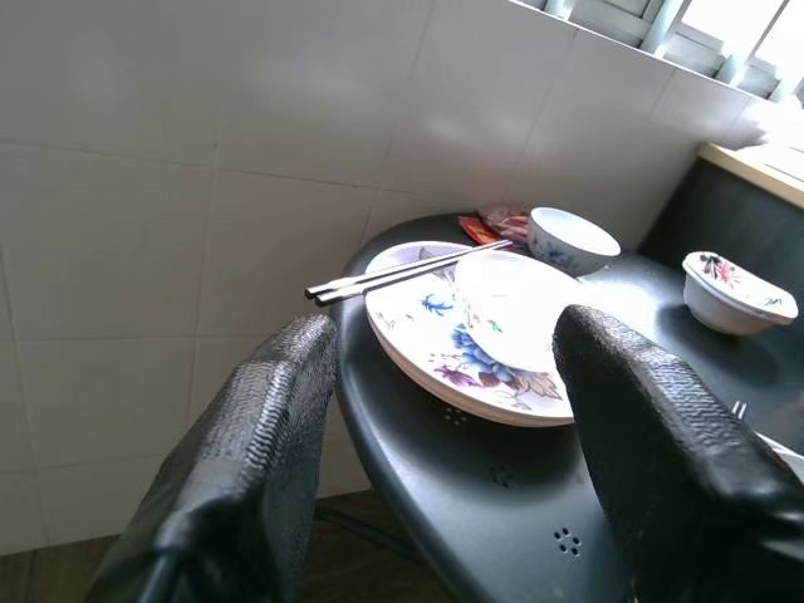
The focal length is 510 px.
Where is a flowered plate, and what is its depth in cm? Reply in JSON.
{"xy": [415, 314], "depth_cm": 43.3}
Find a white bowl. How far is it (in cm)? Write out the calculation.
Position in the image: (565, 241)
Edge pixels: (529, 223), (607, 262)
Apparent size = sqrt((607 - 529)**2 + (262 - 223)**2) = 87 px
Physical size ~ 9.5 cm
Depth = focal length * physical size / apparent size = 510 * 9.5 / 87 = 55.7 cm
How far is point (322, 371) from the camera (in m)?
0.09
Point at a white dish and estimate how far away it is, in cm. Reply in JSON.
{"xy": [511, 295], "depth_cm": 46.3}
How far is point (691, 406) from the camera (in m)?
0.07
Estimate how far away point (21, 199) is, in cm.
48.3
